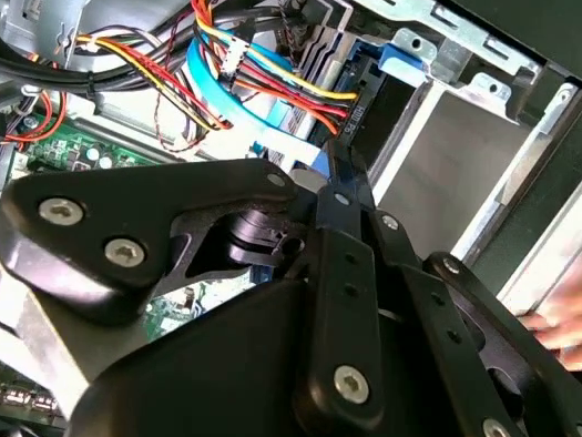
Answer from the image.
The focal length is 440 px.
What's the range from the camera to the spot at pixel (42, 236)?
0.069 metres
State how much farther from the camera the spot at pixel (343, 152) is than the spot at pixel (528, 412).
0.062 metres
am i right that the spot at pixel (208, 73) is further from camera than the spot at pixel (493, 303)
yes
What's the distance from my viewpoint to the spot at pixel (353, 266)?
0.093 metres
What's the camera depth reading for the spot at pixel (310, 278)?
0.090 metres
